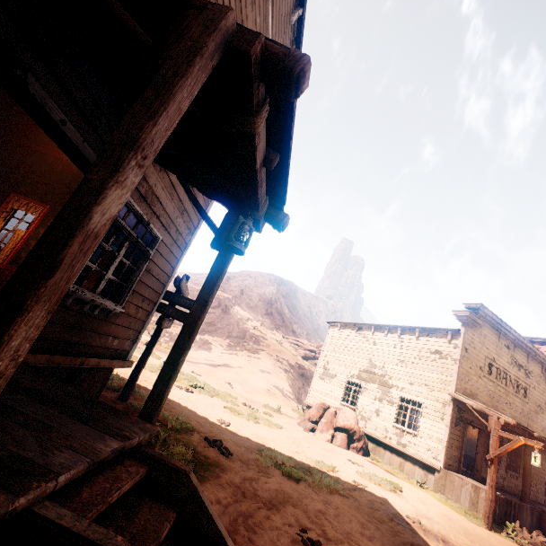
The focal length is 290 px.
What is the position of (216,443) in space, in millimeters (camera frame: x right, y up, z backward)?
(-1230, -3738, -6376)

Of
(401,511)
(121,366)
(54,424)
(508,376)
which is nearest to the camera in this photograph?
(54,424)

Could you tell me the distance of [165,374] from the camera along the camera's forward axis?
3.11 meters

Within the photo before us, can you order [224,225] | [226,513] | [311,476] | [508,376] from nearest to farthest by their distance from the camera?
[224,225]
[226,513]
[311,476]
[508,376]

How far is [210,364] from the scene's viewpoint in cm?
2673

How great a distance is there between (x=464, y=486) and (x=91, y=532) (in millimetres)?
15017

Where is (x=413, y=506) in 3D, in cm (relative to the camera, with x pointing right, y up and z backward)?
(410, -681, -846)

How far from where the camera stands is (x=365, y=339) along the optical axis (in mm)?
19268

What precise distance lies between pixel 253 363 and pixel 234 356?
268cm

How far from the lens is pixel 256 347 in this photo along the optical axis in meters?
36.8

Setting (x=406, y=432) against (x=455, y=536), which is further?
(x=406, y=432)

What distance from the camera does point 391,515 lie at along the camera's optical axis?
6980 millimetres

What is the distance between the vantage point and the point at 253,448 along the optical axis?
770 centimetres

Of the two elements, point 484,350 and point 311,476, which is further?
point 484,350

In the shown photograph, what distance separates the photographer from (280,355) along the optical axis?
37.2 meters

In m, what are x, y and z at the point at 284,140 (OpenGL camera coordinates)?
(0.10, 1.16, -2.51)

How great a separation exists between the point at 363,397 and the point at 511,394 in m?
7.85

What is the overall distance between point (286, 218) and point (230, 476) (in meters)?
4.70

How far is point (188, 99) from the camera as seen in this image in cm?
156

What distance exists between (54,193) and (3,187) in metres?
1.31

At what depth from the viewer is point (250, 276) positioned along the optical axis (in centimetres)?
6610

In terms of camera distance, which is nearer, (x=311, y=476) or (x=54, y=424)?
(x=54, y=424)

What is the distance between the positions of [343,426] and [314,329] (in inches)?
2343
